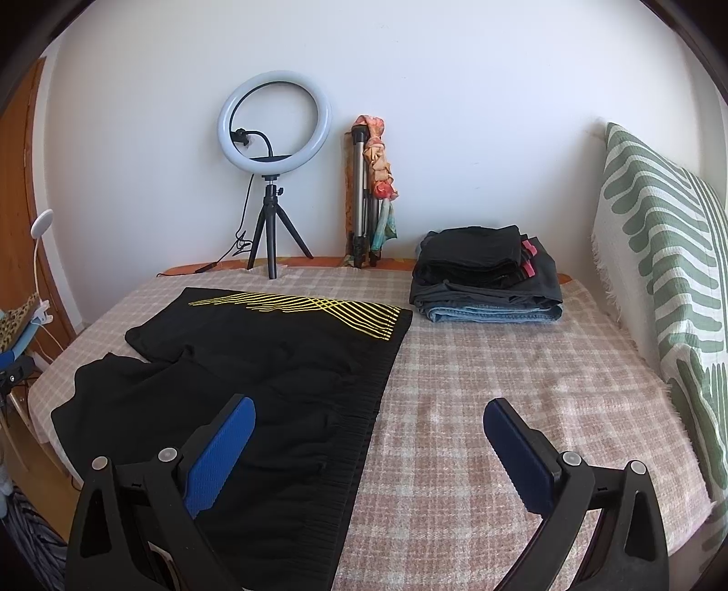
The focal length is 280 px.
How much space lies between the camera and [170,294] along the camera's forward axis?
551 millimetres

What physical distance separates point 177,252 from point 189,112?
44.4cm

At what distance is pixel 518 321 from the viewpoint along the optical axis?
15.61 inches

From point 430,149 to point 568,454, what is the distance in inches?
23.84

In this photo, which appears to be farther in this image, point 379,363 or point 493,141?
point 493,141

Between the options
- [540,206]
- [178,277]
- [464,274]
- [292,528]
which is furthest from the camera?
[178,277]

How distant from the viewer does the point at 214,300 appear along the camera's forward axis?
0.490 m

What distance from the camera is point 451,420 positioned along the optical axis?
0.857ft

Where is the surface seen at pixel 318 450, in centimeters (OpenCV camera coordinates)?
(-4.3, 12.0, 22.4)

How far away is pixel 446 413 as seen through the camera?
0.886 feet

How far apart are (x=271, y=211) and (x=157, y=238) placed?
20.76 inches

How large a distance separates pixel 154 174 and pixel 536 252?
1.012 metres

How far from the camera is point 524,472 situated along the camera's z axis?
0.067m

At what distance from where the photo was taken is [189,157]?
56.7 cm

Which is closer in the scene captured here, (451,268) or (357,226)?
(451,268)

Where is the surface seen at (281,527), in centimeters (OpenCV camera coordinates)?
(-6.5, 16.5, 16.3)

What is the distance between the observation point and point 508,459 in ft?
0.259
